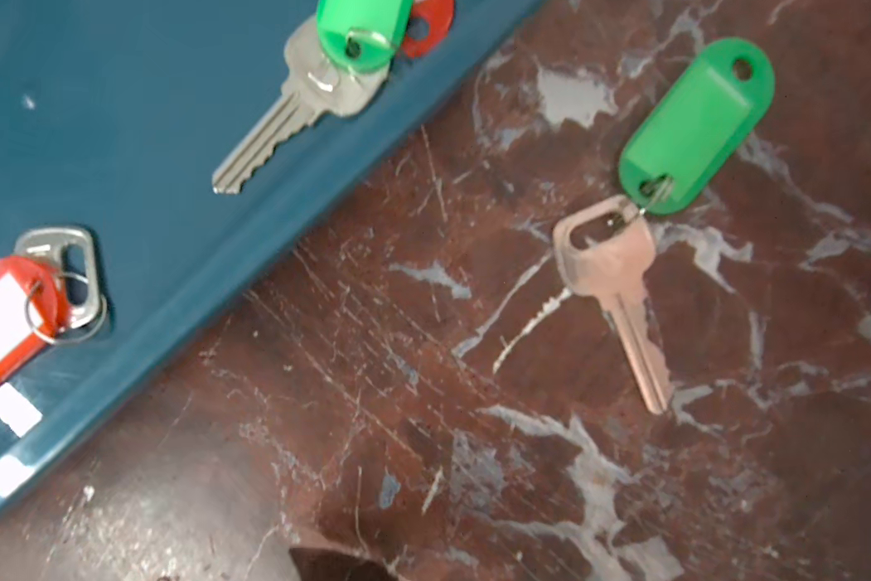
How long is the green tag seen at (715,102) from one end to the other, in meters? Around 0.049 m, longest side.
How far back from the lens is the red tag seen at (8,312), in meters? Close to 0.136 m.
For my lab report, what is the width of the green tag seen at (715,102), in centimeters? About 2.2 cm, judging by the image.
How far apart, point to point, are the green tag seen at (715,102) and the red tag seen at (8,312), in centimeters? They're about 18.4 cm apart.
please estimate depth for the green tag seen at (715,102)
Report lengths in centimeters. I'd estimate 14.3 cm.
